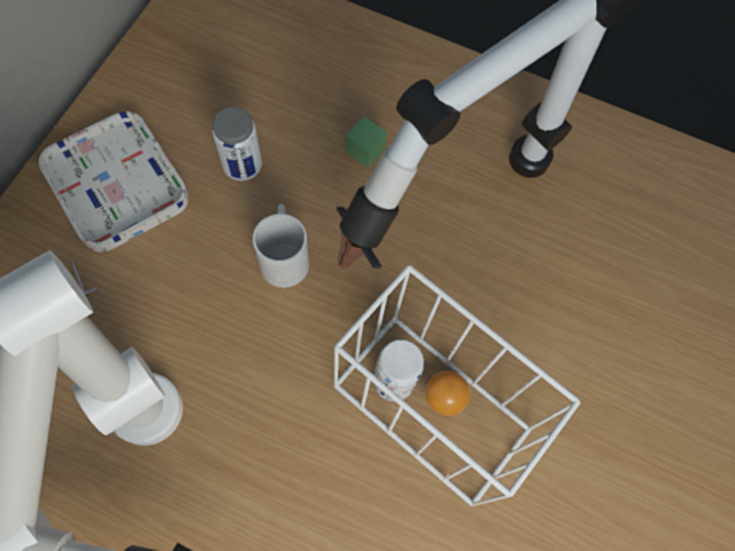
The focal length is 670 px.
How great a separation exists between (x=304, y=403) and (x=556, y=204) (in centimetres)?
54.4

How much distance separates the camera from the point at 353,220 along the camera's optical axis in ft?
2.920

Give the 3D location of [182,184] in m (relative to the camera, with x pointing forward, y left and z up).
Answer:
(1.104, 0.306, 0.151)

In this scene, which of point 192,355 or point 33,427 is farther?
point 192,355

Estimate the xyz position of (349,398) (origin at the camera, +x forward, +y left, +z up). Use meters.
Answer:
(1.003, 0.027, -0.185)

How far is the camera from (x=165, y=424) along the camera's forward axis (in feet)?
3.115

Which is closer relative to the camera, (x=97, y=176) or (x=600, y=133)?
(x=97, y=176)

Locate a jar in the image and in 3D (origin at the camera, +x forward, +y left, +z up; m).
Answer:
[399,367], at (0.898, -0.042, -0.124)

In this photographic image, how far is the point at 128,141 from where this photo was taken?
3.783 ft

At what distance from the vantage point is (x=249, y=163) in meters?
1.094

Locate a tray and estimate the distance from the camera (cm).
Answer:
(113, 180), 112.4 cm

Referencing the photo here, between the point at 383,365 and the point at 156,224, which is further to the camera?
the point at 156,224

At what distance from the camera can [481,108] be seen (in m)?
1.218

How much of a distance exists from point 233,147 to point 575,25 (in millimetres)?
527

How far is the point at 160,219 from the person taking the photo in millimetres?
1093

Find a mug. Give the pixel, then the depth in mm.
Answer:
[281,246], 1093 mm

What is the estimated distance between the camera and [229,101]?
119.7 centimetres

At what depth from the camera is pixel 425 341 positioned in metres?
1.050

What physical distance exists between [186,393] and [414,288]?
388 millimetres

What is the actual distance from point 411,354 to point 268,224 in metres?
0.301
